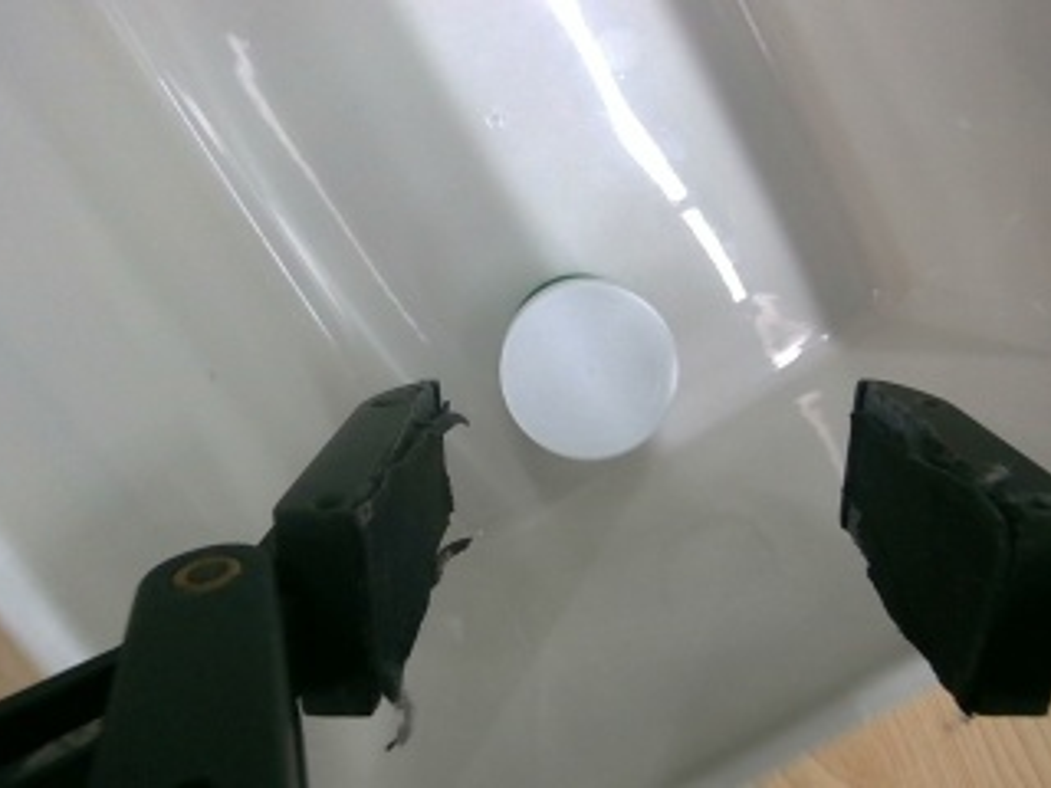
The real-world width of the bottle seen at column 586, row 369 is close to forty-one millimetres.
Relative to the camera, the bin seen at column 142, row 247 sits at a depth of one hundred fifty-five millimetres.
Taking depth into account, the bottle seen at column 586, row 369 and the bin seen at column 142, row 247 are one hundred millimetres apart.
